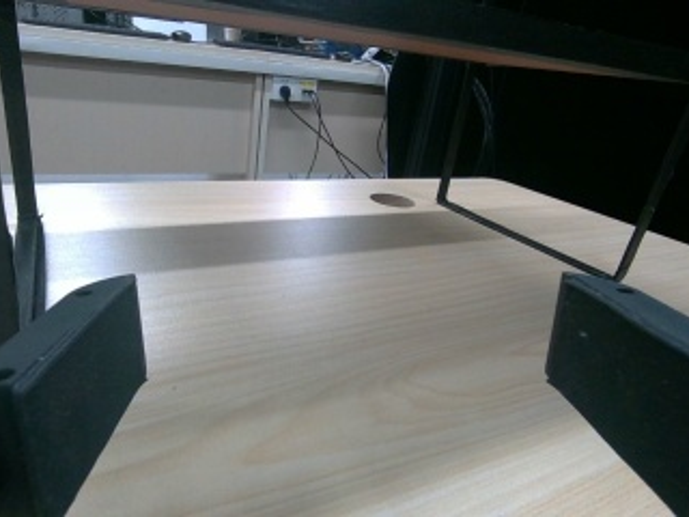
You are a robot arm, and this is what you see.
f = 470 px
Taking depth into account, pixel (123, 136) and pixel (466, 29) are 121 centimeters apart.
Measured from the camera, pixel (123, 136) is 120 centimeters away.
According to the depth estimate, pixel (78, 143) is 115 centimeters from the camera.
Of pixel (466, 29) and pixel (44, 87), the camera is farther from pixel (44, 87).
